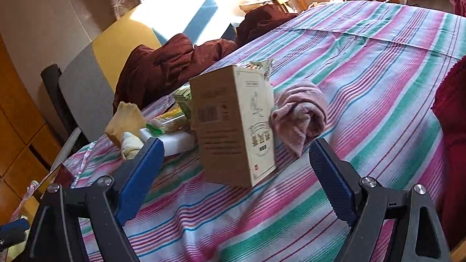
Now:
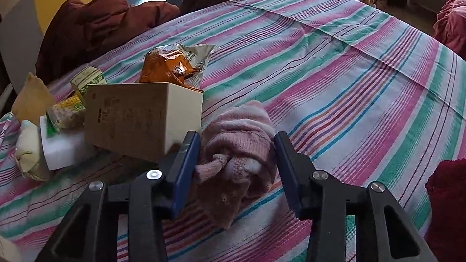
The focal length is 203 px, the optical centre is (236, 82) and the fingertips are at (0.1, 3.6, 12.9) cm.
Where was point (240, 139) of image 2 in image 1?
[300, 94]
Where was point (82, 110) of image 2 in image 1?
[181, 116]
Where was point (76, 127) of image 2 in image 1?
[177, 130]
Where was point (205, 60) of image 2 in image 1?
[269, 69]
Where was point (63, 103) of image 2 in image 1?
[163, 115]
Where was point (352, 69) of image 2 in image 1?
[371, 53]
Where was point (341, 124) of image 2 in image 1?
[366, 87]
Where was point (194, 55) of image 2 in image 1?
[260, 67]
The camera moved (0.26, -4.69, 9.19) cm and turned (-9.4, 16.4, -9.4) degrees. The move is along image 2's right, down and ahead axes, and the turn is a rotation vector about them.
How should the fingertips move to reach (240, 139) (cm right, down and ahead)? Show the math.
Same point in image 1: (300, 94)
Lens distortion: small
Without the rotation = (300, 94) rotated by (9.4, -16.4, 9.4) degrees = (240, 66)
Parallax in y = 66 − 139 = -73 px
Pixels from centre = 66 − 82 = -16 px
Depth = (focal length × move down − pixels from centre × move ahead) ÷ parallax = (203 × (-4.69) − (-16) × 9.19) ÷ (-73) = (-952.07 − (-147.04)) ÷ (-73) = -805.03 ÷ (-73) = 11.0 cm
Right of the camera = (x − centre x) × depth ÷ focal length = (240 − 236) × 11.0 ÷ 203 = 0.2 cm
Down from the camera = (y − centre y) × depth ÷ focal length = (139 − 82) × 11.0 ÷ 203 = 3.1 cm
Offset = (right, down, depth) − fingertips = (0.2, 3.1, 11.0) − (0.1, 3.6, 12.9) = (0.1, -0.5, -1.9) cm
Between the fingers? yes
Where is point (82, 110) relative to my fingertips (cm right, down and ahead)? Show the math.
Same point in image 1: (181, 116)
Lens distortion: too large to triangulate
Depth by eye ≈ 17.7 cm
Right of the camera ≈ -17.2 cm
Down from the camera ≈ 3.1 cm
Offset = (right, down, depth) − fingertips = (-17.2, 3.1, 17.7) − (0.1, 3.6, 12.9) = (-17.3, -0.5, 4.8) cm
Between the fingers? no
